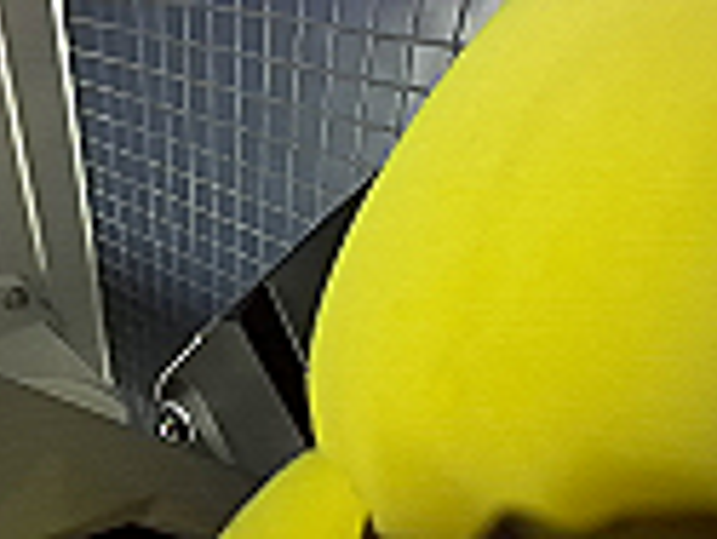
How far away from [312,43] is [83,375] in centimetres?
73.3

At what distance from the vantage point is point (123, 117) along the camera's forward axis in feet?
2.908

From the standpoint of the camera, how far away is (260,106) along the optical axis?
0.718 m

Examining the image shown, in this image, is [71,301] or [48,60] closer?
[48,60]

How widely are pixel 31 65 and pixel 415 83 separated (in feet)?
2.367

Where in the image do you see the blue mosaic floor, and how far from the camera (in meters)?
(203, 140), 0.801 meters

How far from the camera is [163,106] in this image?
0.824 metres

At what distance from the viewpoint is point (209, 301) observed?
942 mm

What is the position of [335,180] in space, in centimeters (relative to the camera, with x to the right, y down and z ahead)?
(-3.2, -12.3, 69.4)

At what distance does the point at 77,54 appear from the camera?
2.939ft

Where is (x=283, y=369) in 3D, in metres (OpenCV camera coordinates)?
(-0.070, 0.094, 0.468)

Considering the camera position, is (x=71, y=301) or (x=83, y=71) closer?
(x=83, y=71)

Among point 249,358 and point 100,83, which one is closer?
point 249,358

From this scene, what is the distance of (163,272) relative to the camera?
98.6cm

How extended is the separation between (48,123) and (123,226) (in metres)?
0.228

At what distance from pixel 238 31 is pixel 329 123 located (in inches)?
7.45

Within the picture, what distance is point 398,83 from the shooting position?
0.598 meters

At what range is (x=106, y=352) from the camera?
4.032ft

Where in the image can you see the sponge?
(605, 249)
